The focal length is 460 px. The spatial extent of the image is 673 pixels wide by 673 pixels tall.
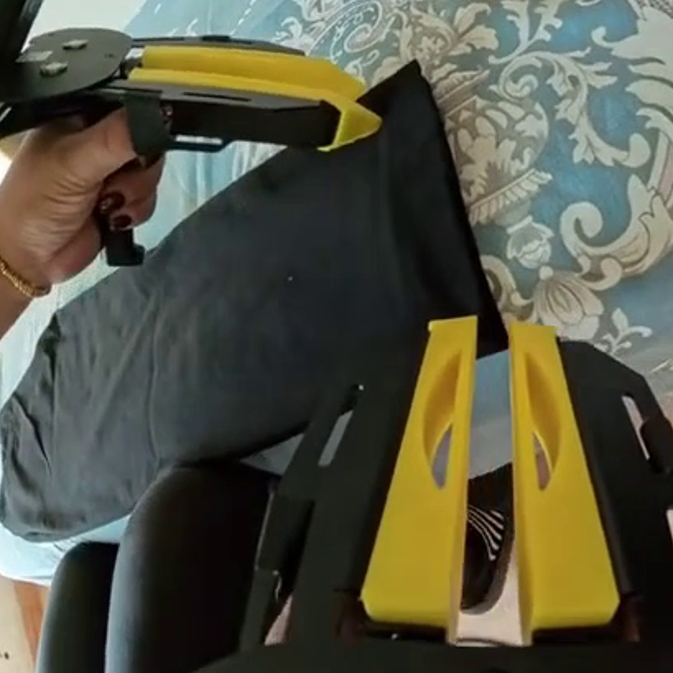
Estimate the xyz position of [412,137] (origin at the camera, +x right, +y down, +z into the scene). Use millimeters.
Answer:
(44, -130, 286)

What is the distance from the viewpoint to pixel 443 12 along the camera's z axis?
1.020 ft

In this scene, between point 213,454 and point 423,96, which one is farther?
point 213,454

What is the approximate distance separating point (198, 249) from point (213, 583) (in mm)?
300

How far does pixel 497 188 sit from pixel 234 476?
294 millimetres

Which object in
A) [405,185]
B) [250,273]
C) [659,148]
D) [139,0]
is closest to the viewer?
[659,148]

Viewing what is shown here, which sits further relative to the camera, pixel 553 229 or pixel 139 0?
pixel 139 0

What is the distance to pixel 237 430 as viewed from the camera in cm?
36.8

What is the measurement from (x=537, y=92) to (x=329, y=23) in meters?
0.274

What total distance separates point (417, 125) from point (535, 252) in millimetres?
124

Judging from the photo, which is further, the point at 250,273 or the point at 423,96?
the point at 250,273

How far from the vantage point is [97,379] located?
580 millimetres

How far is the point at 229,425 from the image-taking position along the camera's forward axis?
0.373 meters

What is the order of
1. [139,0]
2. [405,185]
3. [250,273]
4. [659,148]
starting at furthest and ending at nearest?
[139,0]
[250,273]
[405,185]
[659,148]

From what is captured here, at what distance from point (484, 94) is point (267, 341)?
0.231 m

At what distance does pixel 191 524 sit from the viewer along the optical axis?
0.318 m

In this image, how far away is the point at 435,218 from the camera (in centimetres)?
26.2

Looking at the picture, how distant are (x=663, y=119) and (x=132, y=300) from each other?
548mm

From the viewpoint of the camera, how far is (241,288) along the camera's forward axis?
39.0 centimetres

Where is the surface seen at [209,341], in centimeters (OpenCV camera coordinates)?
(-11.1, 0.4, 40.6)

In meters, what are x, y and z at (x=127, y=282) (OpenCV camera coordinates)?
(-0.263, -0.065, 0.564)

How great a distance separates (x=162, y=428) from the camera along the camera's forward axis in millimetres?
435

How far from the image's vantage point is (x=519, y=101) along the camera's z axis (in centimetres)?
24.5
